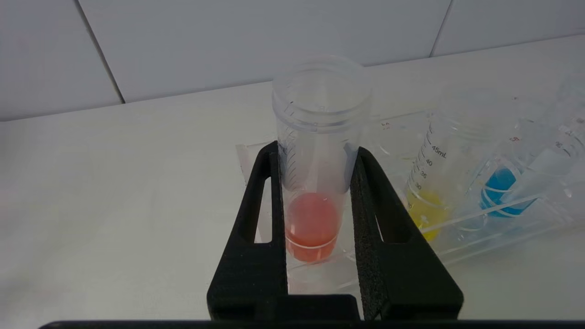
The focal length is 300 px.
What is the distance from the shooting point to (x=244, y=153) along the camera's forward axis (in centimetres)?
27.3

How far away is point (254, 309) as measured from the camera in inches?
2.57

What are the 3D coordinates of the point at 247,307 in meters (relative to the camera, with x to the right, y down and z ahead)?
(-0.009, 0.032, 0.066)

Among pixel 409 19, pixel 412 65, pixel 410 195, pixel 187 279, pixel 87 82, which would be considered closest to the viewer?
pixel 410 195

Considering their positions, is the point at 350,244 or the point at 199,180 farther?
the point at 199,180

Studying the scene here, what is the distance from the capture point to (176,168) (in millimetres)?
263

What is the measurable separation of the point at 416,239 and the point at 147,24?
30.1 centimetres

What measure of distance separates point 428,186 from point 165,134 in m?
0.24

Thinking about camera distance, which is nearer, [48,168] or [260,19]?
[48,168]

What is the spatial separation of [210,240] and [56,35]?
0.23 m

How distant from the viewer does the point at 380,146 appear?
28.5 centimetres

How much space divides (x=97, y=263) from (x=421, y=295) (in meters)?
0.22

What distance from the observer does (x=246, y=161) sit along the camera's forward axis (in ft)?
0.87

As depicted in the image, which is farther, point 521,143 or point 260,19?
point 260,19

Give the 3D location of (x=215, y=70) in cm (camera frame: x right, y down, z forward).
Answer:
(-8.3, -10.4, 33.1)

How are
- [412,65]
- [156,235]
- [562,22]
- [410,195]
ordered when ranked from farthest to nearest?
[562,22]
[412,65]
[156,235]
[410,195]

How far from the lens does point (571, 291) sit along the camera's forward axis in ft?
0.65

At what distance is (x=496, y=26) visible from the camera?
1.347ft

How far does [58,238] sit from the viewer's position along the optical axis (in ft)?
0.70

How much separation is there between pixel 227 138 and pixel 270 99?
0.07 m

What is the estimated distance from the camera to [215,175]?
0.26 metres

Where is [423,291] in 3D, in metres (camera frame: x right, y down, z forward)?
(0.030, 0.029, 0.065)

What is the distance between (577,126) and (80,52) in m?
0.38
